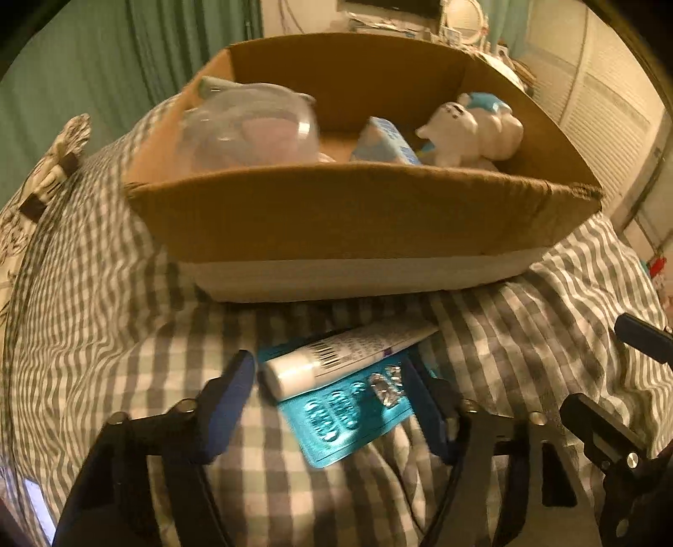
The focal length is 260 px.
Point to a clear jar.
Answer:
[248,126]

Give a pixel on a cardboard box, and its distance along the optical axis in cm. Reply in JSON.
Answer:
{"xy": [361, 214], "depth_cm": 7.3}

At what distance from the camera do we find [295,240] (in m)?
0.082

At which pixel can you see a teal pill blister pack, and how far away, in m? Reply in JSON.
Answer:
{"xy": [358, 412], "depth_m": 0.116}

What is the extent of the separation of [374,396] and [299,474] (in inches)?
2.18

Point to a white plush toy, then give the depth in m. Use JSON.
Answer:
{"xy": [467, 130], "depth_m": 0.113}

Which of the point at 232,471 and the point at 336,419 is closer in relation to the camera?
the point at 232,471

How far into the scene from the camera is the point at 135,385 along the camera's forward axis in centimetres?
9.2

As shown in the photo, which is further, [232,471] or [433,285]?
[433,285]

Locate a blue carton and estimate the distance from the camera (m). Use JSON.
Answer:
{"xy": [385, 142], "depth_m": 0.141}

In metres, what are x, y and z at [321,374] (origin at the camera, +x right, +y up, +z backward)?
(-0.002, -0.038, -0.107)

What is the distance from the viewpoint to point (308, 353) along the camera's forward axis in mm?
112

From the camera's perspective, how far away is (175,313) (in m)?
0.127

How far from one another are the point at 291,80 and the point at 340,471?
0.879 feet

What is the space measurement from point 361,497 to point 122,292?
19.6 cm

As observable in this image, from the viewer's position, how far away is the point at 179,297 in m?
0.137

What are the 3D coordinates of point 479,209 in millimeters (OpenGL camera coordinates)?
(50, 25, -71)

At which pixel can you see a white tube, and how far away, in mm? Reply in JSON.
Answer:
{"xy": [348, 358], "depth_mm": 116}

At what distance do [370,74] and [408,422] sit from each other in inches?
10.23

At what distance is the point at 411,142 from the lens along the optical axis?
8.00 inches

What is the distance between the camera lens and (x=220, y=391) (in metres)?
0.080

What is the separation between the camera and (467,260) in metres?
0.102

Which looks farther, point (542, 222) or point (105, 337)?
point (105, 337)
